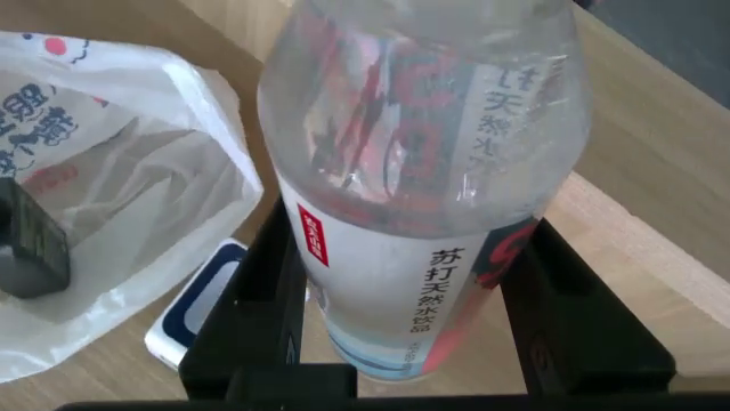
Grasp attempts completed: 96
1. Which sits closer to the camera, the bag seen at (103, 171) or the spot at pixel (26, 388), in this frame? Reply in plain English.
Of the bag seen at (103, 171) and the spot at pixel (26, 388), the one in front from the camera's view is the spot at pixel (26, 388).
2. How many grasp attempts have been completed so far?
96 grasp attempts
3. I want to know how far the spot at pixel (50, 93) is from the camera. Reply in plain English.
Measured from the camera, the spot at pixel (50, 93) is 13.9 inches away.
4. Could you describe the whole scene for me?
A clear plastic bottle with a mostly white label is held between two black gripper jaws above a light wood-look surface. To the left is an open white plastic bag with blue and red printing, with a dark object at its edge. A small white and dark blue item lies partly hidden between the bag and the gripper.
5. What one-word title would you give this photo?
Grasp
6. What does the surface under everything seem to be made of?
Wood or wood laminate
7. need distance the spot at pixel (54, 106) to the spot at pixel (217, 136)
Reply in plain English.
The spot at pixel (54, 106) and the spot at pixel (217, 136) sit about 6.2 inches from each other.
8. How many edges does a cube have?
A cube has twelve edges.
9. Estimate the true distance between the bag seen at (103, 171) and the spot at pixel (86, 152). Reply in plain English.
Going straight from the bag seen at (103, 171) to the spot at pixel (86, 152) covers 1.1 inches.
